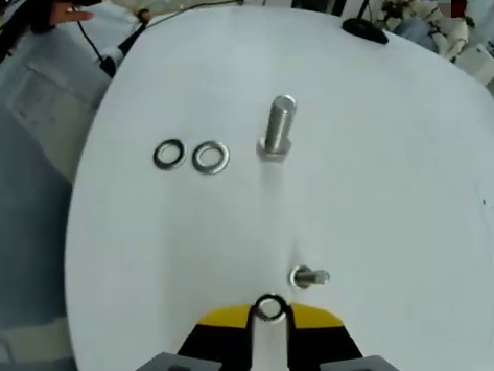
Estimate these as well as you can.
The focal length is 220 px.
Can I get the width of the small washer at column 210, row 145? Use centimetres. Round it. Reply in plain English. -> The small washer at column 210, row 145 has a width of 3 cm.
What's the z-distance of the small washer at column 210, row 145 from the camera? Use centimetres. Round it. Reply in plain English. -> The camera sees the small washer at column 210, row 145 at a depth of 21 cm.
